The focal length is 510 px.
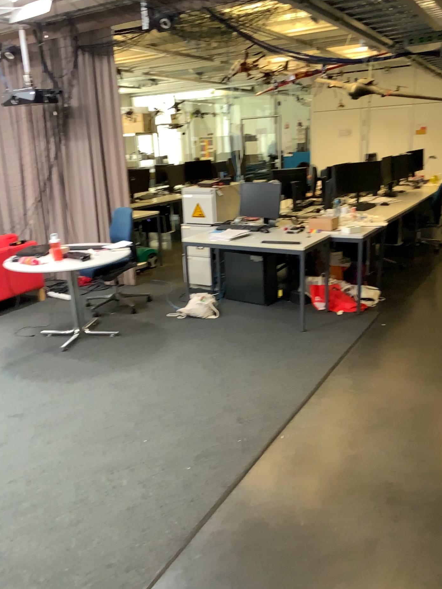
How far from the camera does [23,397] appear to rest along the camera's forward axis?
3336 mm

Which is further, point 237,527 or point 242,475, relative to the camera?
point 242,475

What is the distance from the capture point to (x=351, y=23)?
283 cm

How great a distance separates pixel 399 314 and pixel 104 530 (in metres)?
3.22

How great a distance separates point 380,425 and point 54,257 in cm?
281

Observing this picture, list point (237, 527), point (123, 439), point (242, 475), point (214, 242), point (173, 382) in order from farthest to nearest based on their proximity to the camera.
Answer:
point (214, 242) > point (173, 382) > point (123, 439) > point (242, 475) > point (237, 527)

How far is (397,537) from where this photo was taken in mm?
2055

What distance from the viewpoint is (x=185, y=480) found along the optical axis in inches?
96.6

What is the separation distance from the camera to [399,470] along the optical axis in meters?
2.44

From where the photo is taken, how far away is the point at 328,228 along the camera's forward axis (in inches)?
185

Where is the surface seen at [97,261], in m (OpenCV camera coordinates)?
(-0.97, -0.26, 3.98)

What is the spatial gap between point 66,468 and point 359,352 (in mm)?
2219

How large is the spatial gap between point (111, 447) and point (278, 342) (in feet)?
5.66

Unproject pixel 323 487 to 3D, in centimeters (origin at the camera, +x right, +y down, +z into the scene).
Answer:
(47, 89, 235)

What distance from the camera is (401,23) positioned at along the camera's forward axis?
2.84m

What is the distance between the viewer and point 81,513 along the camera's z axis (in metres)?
2.27

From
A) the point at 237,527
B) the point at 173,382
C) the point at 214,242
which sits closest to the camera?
the point at 237,527

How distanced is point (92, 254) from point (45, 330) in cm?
86

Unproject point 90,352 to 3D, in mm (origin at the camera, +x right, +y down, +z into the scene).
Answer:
(-1031, 453, 4005)

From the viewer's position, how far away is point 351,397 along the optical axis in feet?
10.3

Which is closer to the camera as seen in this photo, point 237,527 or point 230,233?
point 237,527

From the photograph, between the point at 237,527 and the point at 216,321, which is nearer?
the point at 237,527

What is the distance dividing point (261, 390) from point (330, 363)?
61 centimetres
